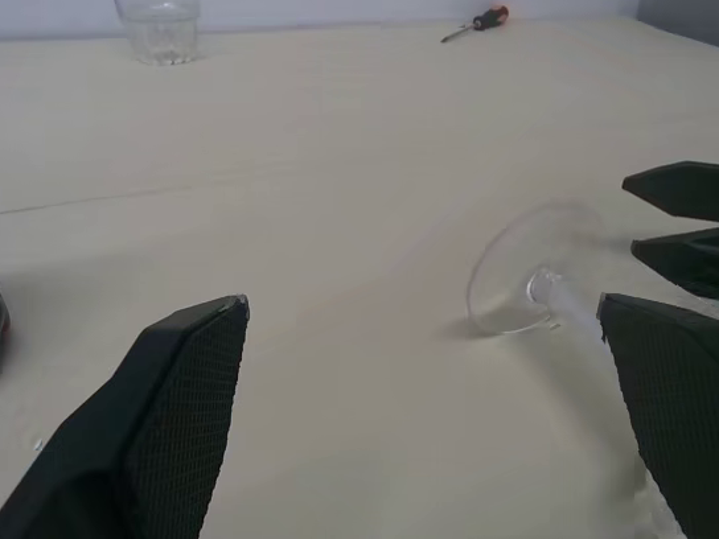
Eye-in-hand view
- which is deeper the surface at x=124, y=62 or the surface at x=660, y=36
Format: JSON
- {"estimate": "surface at x=660, y=36"}
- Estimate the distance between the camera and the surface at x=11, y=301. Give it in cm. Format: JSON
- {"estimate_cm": 23.9}
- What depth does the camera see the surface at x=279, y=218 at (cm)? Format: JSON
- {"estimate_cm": 30.4}
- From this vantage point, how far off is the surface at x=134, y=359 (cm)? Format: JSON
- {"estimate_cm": 7.2}
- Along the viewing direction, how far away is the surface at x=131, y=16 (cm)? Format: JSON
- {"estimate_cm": 49.9}
